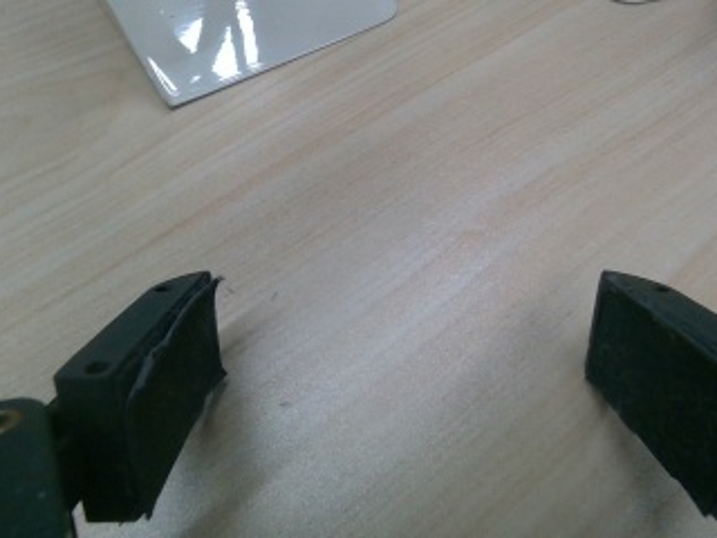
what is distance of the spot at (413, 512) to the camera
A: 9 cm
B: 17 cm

A

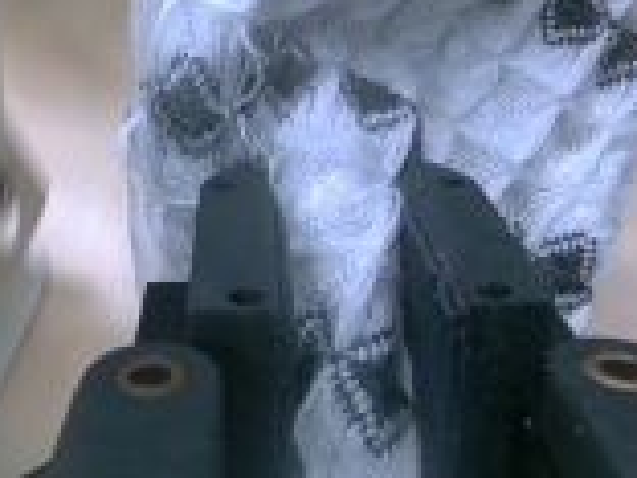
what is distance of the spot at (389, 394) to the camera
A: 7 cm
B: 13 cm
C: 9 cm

C

